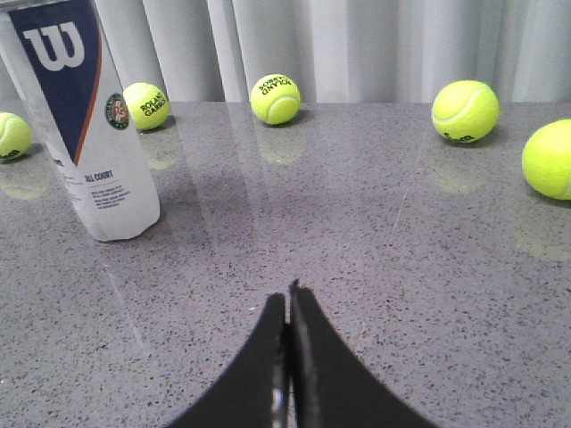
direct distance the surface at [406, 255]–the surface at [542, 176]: 13.6 cm
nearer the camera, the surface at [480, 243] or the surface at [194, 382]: the surface at [194, 382]
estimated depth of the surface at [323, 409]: 6.5 cm
